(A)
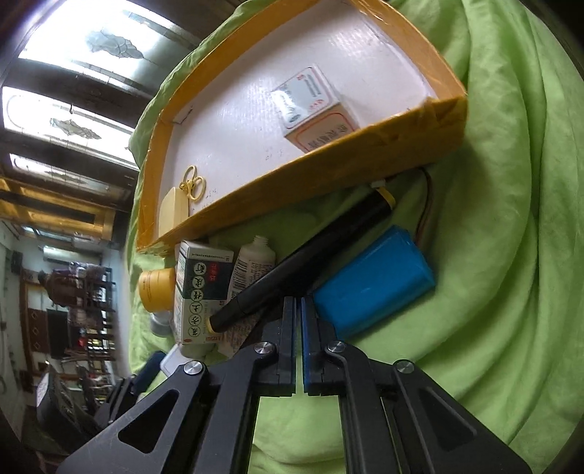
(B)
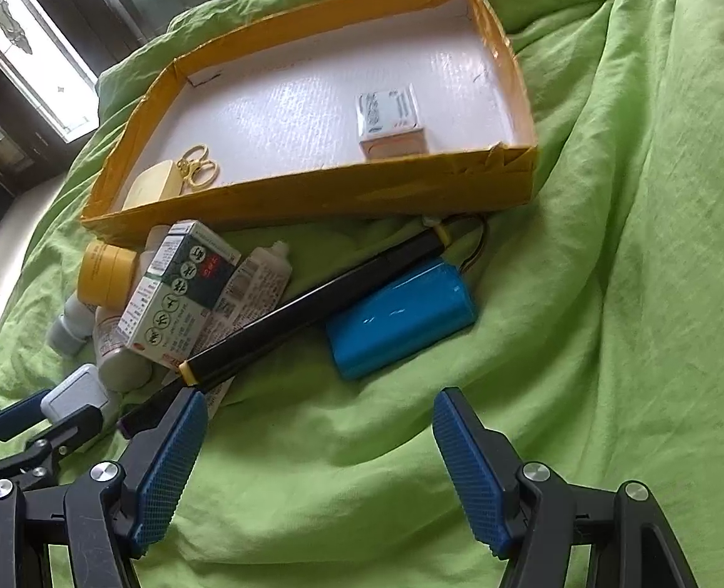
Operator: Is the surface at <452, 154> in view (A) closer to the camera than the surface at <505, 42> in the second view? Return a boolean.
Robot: true
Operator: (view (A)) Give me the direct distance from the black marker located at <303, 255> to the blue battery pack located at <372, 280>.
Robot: 40 mm
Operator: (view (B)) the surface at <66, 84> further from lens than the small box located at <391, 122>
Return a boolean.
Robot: true
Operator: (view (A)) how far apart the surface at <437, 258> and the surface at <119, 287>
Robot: 3076 mm
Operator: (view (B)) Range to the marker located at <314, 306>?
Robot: 177 mm
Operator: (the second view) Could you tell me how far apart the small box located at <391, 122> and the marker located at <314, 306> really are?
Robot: 101 mm
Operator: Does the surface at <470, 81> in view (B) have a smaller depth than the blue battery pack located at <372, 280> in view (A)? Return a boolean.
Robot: false
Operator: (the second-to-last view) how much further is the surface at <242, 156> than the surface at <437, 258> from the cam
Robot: 95 mm
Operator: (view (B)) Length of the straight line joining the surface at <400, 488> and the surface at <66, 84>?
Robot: 1853 mm
